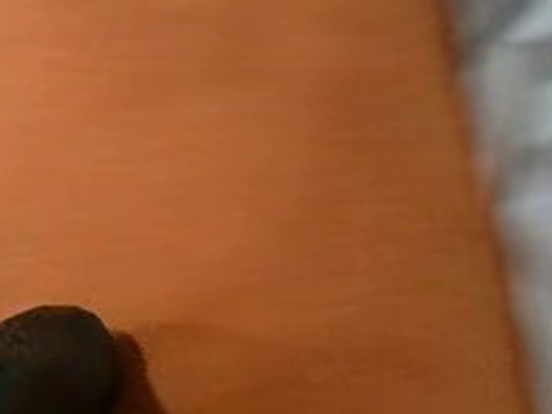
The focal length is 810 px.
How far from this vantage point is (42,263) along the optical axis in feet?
0.363

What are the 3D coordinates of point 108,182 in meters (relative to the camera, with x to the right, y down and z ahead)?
(-0.024, -0.003, 0.116)

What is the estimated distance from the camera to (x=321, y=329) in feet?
0.370

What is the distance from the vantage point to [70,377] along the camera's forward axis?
3.50 inches

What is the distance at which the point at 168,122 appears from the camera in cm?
13.0

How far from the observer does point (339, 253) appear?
4.73 inches

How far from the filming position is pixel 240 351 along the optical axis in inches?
4.30

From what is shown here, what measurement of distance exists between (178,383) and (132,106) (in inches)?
1.90

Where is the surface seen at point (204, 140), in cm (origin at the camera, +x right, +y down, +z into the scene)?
(-1.1, -1.0, 12.8)

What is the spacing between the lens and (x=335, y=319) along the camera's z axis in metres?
0.114

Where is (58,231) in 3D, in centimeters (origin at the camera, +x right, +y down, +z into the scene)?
(-3.0, 0.4, 11.2)

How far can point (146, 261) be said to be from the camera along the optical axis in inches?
4.31

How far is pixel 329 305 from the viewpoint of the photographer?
0.115m
